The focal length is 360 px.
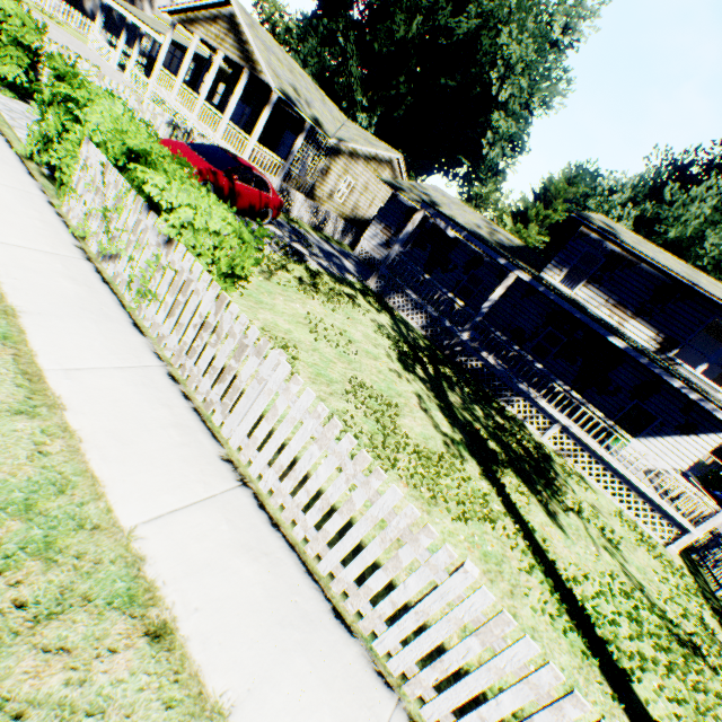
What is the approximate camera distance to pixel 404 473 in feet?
19.2

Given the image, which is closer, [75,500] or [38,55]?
[75,500]

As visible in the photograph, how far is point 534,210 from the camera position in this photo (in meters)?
31.8

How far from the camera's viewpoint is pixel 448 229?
19.1 meters

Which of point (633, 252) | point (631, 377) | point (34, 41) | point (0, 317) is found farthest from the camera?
point (631, 377)

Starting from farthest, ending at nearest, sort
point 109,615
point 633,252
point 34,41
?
point 633,252 > point 34,41 > point 109,615

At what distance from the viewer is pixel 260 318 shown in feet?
23.5

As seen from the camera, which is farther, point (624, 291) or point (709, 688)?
point (624, 291)

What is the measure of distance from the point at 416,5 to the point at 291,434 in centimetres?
5311

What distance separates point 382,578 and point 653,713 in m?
5.05

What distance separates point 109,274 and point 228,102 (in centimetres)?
2513

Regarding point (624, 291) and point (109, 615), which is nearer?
point (109, 615)

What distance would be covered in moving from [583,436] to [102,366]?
47.9 ft

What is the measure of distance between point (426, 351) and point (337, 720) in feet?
39.4

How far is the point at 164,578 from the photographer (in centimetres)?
257

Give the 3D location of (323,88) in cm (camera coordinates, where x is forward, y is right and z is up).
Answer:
(4922, -515, 3714)

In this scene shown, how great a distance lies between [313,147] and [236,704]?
24865 mm

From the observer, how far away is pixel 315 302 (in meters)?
10.2

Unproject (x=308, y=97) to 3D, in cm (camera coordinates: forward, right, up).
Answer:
(2003, -291, 1462)

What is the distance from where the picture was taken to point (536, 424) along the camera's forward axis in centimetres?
1541

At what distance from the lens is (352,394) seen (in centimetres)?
699

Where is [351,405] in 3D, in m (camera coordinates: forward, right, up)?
(6.59, -0.18, -0.81)

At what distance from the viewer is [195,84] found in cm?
2706
